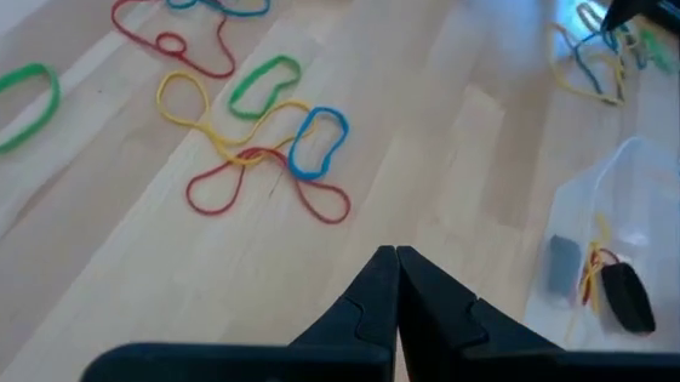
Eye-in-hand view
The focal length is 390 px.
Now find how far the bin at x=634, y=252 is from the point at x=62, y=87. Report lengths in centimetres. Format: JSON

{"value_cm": 51}

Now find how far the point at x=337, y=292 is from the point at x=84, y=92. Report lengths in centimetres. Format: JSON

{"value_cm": 23}

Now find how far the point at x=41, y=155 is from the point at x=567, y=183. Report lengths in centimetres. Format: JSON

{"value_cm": 43}

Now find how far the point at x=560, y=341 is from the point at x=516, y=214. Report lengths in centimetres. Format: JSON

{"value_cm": 11}

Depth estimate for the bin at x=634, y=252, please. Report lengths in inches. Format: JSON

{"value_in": 15}

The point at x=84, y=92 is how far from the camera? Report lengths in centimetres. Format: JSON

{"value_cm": 28}

